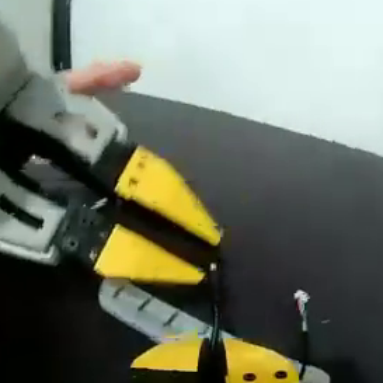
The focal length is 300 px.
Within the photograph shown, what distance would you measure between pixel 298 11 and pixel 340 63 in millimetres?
111

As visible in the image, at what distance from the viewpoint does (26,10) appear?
2.128ft

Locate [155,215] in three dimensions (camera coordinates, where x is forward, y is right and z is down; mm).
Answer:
(135, -17, 11)

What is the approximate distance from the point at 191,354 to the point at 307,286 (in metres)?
0.106

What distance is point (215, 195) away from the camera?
263 millimetres

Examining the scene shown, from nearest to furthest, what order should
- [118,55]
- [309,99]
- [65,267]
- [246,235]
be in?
1. [65,267]
2. [246,235]
3. [309,99]
4. [118,55]

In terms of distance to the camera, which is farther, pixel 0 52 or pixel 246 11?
pixel 246 11

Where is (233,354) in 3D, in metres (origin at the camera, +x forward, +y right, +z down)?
(0.090, 0.014, 0.056)

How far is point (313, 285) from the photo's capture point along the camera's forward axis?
167 mm

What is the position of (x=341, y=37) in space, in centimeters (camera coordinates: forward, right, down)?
(37.3, 22.7, -24.5)

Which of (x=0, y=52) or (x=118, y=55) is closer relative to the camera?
(x=0, y=52)

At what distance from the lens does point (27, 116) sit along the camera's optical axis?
0.421ft

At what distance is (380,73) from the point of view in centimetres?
35.8

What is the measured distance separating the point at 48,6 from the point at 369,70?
0.876 meters

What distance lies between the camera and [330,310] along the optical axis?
14.8 cm

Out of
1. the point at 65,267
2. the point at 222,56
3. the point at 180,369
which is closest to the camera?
the point at 180,369

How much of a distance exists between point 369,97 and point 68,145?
1.432 ft

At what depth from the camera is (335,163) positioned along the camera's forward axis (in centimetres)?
35.4

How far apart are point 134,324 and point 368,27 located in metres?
0.477

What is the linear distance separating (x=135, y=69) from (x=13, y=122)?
0.257 feet

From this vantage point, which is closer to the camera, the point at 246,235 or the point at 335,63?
the point at 246,235

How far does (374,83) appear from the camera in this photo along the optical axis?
0.371 m

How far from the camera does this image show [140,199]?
128mm
